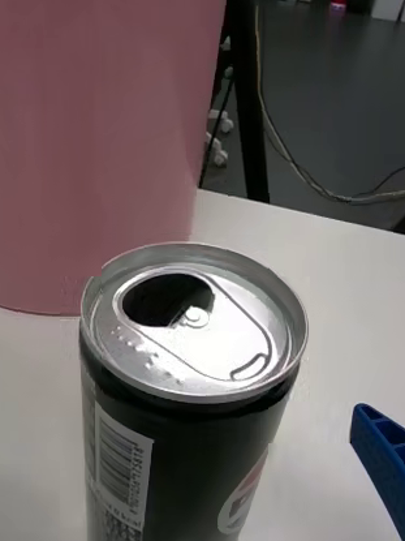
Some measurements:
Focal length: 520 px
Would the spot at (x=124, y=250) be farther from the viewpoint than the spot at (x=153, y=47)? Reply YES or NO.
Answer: YES.
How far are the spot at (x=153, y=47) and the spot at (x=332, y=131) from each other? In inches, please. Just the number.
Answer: 112.8
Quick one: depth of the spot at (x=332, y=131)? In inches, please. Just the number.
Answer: 113.3
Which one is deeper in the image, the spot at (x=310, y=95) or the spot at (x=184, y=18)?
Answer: spot at (x=310, y=95)
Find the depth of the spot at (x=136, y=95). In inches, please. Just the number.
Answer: 7.8
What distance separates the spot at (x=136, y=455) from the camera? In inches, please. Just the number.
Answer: 4.4
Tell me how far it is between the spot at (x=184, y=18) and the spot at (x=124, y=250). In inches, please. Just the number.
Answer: 4.1
